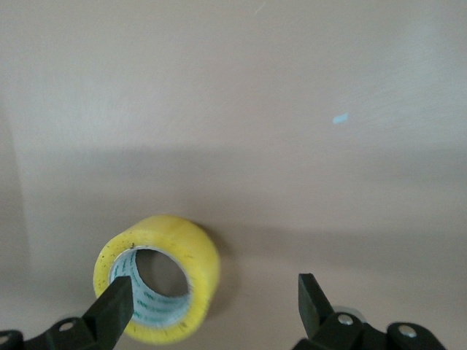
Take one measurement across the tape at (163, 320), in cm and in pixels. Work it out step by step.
Real span ~ 10.4 cm
Edge pixels: (125, 231), (199, 326)
Span in pixels = sqrt((199 - 125)**2 + (326 - 231)**2) = 120 px
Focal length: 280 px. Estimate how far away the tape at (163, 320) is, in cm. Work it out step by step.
Depth = focal length * real span / span in pixels = 280 * 10.4 / 120 = 24.3 cm
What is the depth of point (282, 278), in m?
0.28
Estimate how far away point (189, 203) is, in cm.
27.9
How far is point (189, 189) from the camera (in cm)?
27.8
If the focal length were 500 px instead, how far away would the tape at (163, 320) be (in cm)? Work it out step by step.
Depth = focal length * real span / span in pixels = 500 * 10.4 / 120 = 43.3 cm
